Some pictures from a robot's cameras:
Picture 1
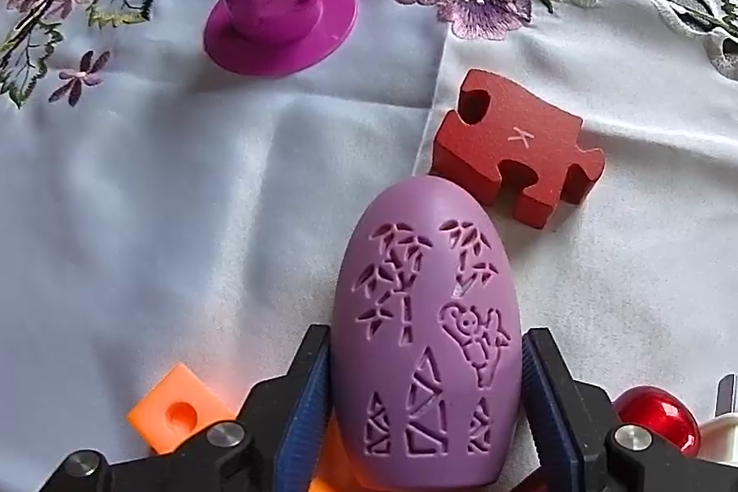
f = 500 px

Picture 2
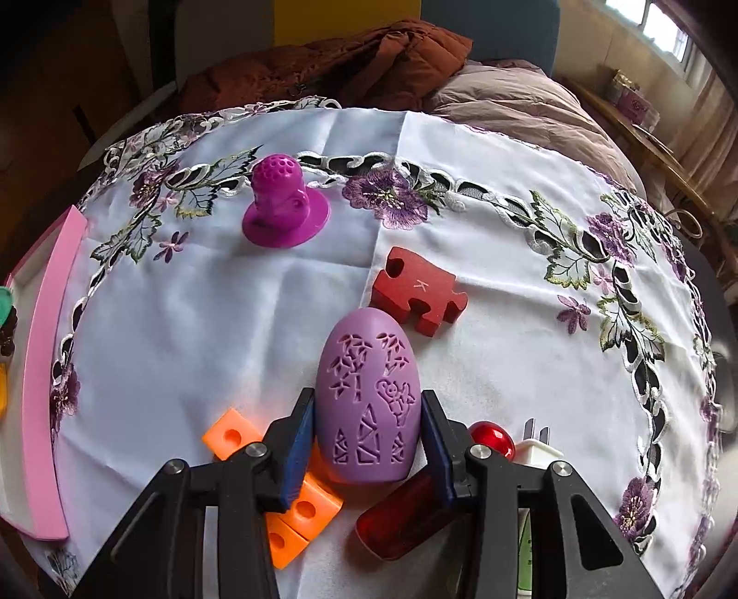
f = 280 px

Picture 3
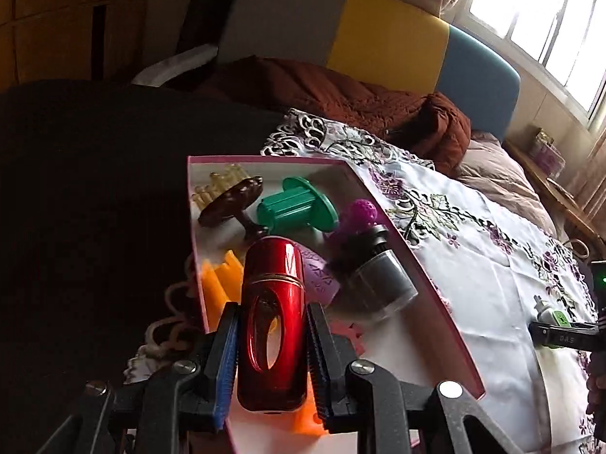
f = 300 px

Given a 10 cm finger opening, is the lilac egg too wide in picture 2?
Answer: no
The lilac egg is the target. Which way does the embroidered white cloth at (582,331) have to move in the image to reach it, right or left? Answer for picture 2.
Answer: left
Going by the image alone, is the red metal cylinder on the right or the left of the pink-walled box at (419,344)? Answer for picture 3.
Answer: left
